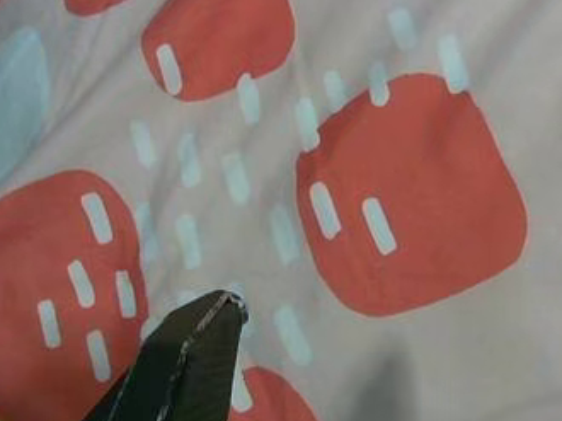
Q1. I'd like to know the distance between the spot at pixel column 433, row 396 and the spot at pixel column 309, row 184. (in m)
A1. About 0.073 m apart.

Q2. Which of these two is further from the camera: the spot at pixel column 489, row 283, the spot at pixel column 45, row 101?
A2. My answer is the spot at pixel column 45, row 101.

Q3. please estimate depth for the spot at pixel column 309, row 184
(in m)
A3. Somewhere near 0.214 m.

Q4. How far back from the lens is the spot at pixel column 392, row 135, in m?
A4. Maybe 0.207 m.

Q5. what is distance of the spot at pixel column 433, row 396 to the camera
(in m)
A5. 0.187 m or so.

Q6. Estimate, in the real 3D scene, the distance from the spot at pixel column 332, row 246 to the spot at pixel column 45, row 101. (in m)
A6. I get 0.120 m.

